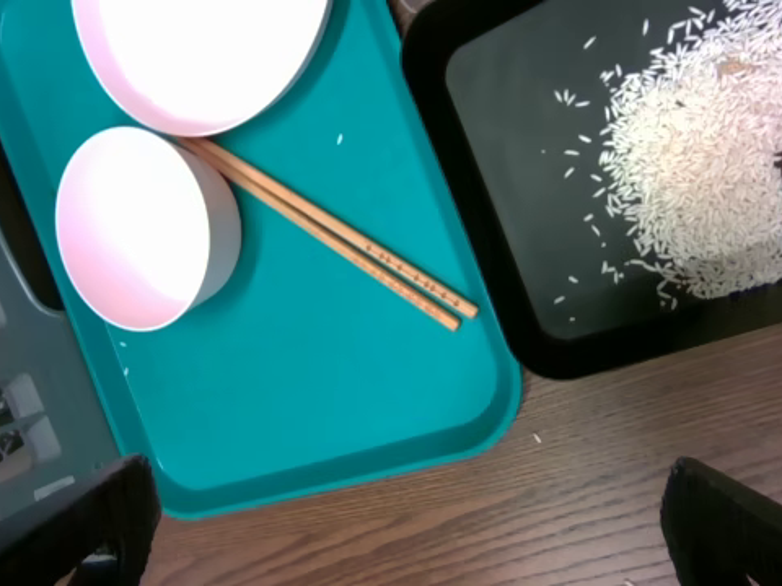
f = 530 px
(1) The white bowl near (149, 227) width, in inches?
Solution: 4.6 inches
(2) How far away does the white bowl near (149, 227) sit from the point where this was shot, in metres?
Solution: 0.343 metres
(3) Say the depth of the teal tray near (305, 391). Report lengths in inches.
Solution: 13.4 inches
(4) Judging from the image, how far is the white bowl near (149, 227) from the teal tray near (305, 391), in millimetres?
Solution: 148 millimetres
